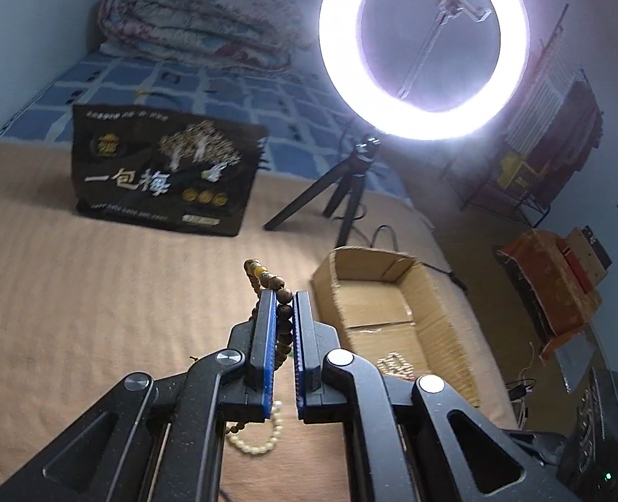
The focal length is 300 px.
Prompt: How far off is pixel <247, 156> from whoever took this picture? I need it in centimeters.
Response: 34 cm

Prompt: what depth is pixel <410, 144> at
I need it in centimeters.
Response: 200 cm

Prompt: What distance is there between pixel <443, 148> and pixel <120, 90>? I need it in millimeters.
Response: 2206 mm

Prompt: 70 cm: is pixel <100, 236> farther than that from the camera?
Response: No

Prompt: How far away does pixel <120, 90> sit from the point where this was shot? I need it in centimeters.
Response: 55 cm

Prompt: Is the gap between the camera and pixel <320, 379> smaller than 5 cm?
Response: No

